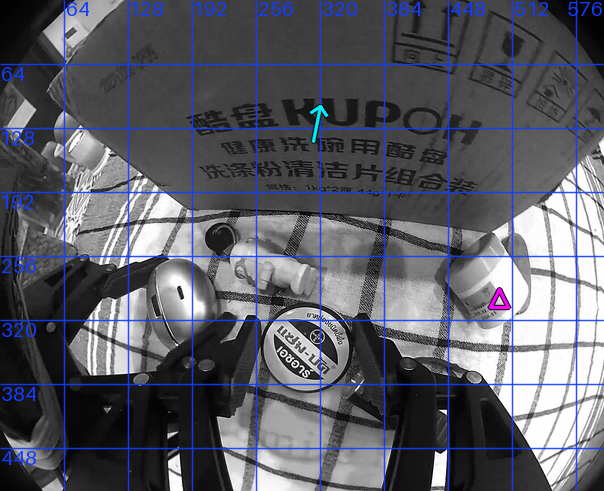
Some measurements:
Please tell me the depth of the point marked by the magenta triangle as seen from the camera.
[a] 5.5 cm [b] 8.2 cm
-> b
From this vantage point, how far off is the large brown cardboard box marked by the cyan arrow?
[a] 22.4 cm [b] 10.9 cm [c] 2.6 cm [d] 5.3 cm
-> d
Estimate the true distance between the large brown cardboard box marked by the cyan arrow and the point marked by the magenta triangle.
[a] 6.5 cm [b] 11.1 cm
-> b
